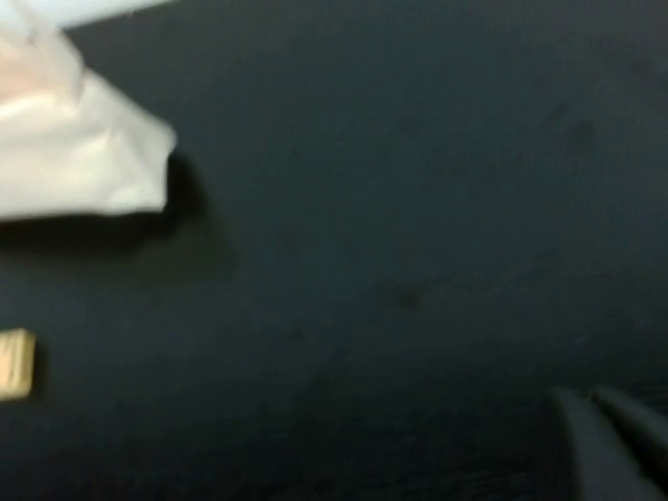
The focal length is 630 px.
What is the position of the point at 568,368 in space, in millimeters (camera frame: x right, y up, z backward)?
(118, -54, -307)

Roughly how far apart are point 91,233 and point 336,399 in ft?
0.59

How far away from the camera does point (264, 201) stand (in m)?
0.38

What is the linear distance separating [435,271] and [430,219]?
0.03 m

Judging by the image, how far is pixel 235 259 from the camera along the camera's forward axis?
36.1 cm

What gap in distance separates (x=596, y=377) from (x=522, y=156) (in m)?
0.13

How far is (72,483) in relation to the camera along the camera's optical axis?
0.32 metres

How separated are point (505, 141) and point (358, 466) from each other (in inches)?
8.00

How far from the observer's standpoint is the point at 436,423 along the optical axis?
30.6 cm

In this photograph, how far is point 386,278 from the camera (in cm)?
34.2

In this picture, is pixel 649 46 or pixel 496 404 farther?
pixel 649 46

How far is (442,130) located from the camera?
1.254 feet

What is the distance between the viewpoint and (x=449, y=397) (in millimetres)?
310

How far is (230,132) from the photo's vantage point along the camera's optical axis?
40.3cm

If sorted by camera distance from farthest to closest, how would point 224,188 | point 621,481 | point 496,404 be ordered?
1. point 224,188
2. point 496,404
3. point 621,481

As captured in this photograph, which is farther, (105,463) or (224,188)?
(224,188)

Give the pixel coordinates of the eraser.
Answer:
(14, 363)

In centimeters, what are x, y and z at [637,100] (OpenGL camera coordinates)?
(18.3, 9.2, -37.1)
